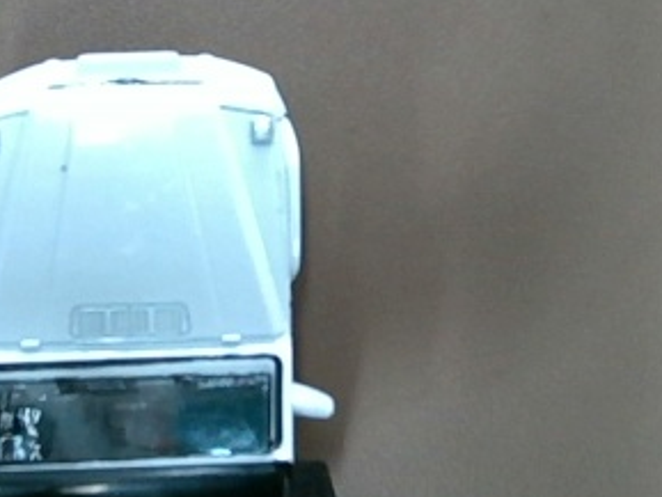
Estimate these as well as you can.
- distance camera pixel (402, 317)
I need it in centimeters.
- Close to 16.5 cm.
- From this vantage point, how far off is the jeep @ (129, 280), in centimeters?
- It's about 12.0 cm away.
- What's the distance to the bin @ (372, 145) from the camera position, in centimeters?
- I can't spot any bin.
